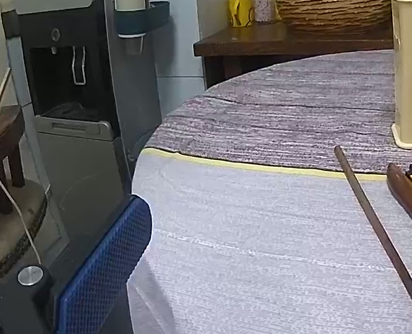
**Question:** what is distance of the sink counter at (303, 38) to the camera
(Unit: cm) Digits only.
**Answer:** 94.4

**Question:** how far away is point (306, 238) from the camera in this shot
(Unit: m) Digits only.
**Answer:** 0.270

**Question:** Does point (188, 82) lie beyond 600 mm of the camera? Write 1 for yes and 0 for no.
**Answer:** 1

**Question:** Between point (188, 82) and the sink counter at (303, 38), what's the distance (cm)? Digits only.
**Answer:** 39.4

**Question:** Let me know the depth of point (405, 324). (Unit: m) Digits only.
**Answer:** 0.182

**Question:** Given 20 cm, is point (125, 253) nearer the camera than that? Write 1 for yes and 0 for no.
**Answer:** 1

